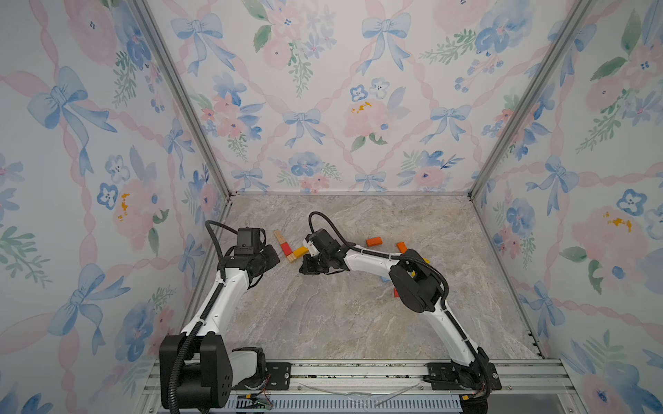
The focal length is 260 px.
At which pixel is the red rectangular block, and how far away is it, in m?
(286, 249), 1.035 m
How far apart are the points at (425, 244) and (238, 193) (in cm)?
89.9
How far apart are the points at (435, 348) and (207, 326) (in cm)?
68.9
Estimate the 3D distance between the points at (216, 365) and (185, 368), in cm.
8.8
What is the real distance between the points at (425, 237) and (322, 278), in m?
0.47
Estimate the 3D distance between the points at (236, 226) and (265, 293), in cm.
35.3
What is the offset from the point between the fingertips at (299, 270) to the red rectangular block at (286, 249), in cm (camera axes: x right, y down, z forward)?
-6.1, -7.4, 6.8
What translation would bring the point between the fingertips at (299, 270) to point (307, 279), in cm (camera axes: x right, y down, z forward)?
3.1, 3.1, -1.1
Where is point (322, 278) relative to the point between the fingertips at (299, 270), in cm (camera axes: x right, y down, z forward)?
8.7, 2.6, -0.6
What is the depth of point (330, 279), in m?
0.96
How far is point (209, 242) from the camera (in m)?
1.12
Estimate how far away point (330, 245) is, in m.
0.82
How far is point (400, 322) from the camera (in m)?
0.86
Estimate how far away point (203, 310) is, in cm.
47.6
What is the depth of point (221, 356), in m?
0.42
